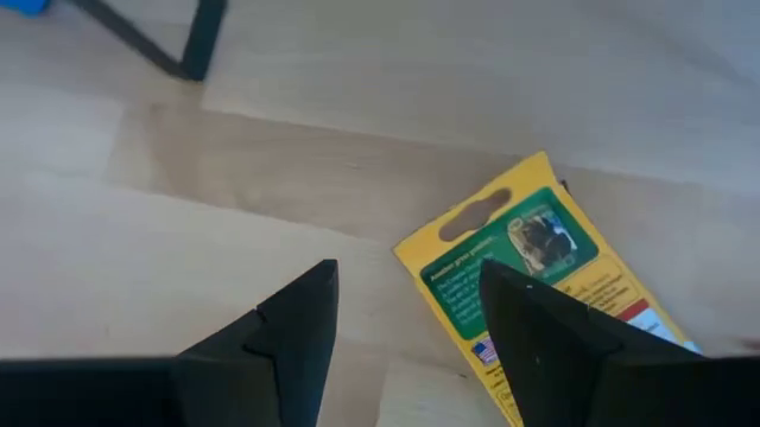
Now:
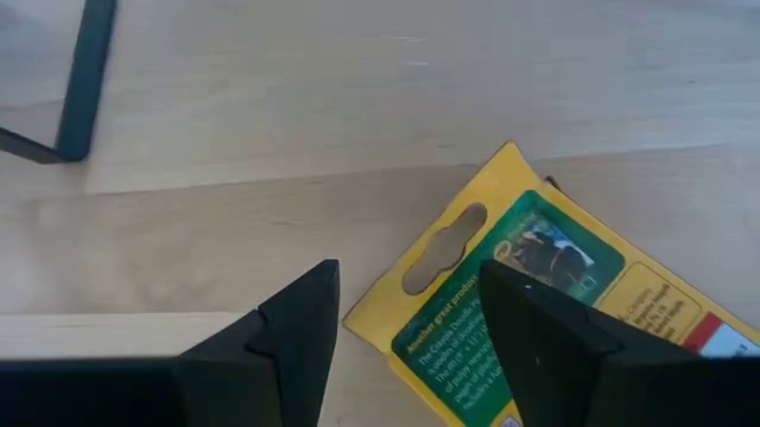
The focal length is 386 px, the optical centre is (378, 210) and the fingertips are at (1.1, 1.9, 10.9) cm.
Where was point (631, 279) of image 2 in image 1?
[598, 265]
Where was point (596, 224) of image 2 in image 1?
[587, 222]
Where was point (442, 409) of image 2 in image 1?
[445, 321]
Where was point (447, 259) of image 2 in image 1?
[474, 222]
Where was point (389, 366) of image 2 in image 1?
[416, 285]
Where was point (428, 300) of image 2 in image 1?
[453, 247]
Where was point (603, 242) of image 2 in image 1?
[588, 236]
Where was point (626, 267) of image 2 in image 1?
[598, 256]
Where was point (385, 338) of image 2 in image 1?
[417, 266]
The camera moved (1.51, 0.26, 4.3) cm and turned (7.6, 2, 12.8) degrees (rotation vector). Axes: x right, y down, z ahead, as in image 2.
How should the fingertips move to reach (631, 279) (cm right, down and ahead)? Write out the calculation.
Match in image 1: (598, 265)
Lens distortion: small
With the camera's turn undone = (598, 265) rotated by (-7.6, -2, -12.8) degrees = (597, 267)
Shift in x = 597 - 631 = -34 px
Pixels from centre = 597 - 378 = 219 px
Depth = (focal length * move right - pixels from centre * move ahead) / shift = (386 * 1.51 - 219 * 4.3) / (-34) = (582.86 - 941.7) / (-34) = -358.84 / (-34) = 10.6 cm
Right of the camera = (x - centre x) * depth / focal length = (631 - 378) * 10.6 / 386 = 6.9 cm
Down from the camera = (y - centre y) * depth / focal length = (279 - 210) * 10.6 / 386 = 1.9 cm
Offset = (right, down, depth) - fingertips = (6.9, 1.9, 10.6) - (1.1, 1.9, 10.9) = (5.8, 0.0, -0.3) cm
Between the fingers? no
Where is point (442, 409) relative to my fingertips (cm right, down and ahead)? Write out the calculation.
Match in image 1: (445, 321)
Lens distortion: small
With the camera's turn undone = (445, 321) rotated by (-7.6, -2, -12.8) degrees = (464, 360)
Shift in y = 360 - 409 = -49 px
Pixels from centre = 360 - 210 = 150 px
Depth = (focal length * move down - pixels from centre * move ahead) / shift = (386 * 0.26 - 150 * 4.3) / (-49) = (100.36 - 645) / (-49) = -544.64 / (-49) = 11.1 cm
Right of the camera = (x - centre x) * depth / focal length = (442 - 378) * 11.1 / 386 = 1.8 cm
Down from the camera = (y - centre y) * depth / focal length = (409 - 210) * 11.1 / 386 = 5.7 cm
Offset = (right, down, depth) - fingertips = (1.8, 5.7, 11.1) - (1.1, 1.9, 10.9) = (0.7, 3.8, 0.2) cm
Between the fingers? no
